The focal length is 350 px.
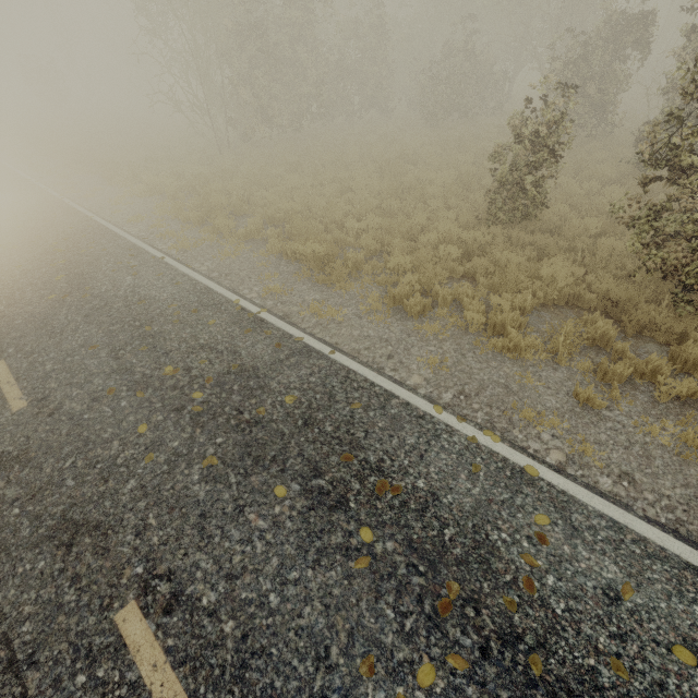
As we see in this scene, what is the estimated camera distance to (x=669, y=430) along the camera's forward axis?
4.39m

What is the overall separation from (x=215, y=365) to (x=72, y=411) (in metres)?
1.91

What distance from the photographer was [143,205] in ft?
40.3

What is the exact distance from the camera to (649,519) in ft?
11.6

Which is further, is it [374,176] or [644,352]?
[374,176]

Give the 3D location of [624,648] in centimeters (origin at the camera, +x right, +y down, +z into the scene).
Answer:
(213, 231, 270)

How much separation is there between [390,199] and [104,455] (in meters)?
10.2

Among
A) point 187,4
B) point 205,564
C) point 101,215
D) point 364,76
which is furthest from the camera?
point 364,76

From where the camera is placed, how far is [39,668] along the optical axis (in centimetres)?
274

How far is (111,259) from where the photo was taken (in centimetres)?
855

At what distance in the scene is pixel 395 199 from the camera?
11.3m

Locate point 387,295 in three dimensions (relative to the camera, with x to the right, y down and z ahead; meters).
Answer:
(0.79, -1.10, 7.10)

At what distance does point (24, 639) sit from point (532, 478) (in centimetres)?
489

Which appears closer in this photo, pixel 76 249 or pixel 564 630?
pixel 564 630

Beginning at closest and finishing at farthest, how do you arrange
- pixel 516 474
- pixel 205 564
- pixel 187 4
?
pixel 205 564, pixel 516 474, pixel 187 4

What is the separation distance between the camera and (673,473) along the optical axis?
3963 millimetres

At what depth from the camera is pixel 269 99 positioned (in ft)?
56.4

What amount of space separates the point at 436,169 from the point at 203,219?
8748 mm

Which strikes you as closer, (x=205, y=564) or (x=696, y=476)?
(x=205, y=564)

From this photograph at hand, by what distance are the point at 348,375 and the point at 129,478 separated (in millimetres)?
2959

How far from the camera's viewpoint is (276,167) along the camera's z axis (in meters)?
15.0

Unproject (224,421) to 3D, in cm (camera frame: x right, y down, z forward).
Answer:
(-162, 94, 452)

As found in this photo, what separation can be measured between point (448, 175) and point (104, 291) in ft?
37.2
